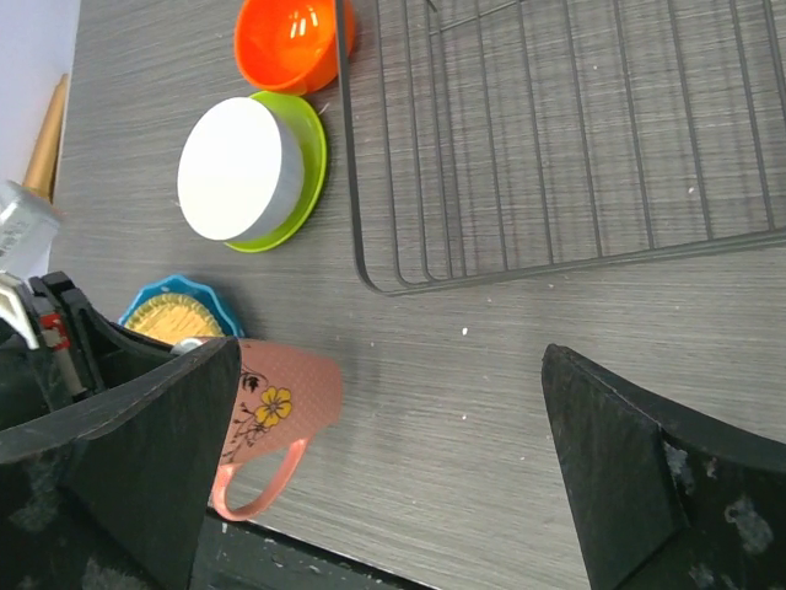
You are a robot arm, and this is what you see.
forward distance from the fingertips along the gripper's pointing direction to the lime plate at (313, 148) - 0.306 m.
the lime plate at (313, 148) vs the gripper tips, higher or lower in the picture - Higher.
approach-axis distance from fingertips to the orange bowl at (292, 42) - 0.384 m.
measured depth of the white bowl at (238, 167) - 0.427 m.
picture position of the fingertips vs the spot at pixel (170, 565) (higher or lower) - Higher.
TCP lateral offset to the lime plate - 0.070 m to the left.
